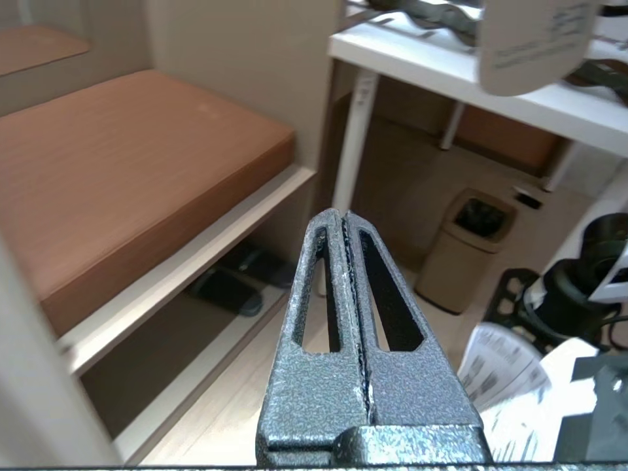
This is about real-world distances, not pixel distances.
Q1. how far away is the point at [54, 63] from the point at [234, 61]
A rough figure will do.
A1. ~0.35 meters.

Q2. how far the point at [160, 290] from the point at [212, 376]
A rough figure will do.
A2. ~0.39 meters.

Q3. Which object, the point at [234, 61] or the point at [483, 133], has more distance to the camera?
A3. The point at [483, 133].

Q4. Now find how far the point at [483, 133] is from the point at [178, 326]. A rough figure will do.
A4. ~1.48 meters.

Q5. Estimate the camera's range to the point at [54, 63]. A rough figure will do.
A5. ~0.83 meters.

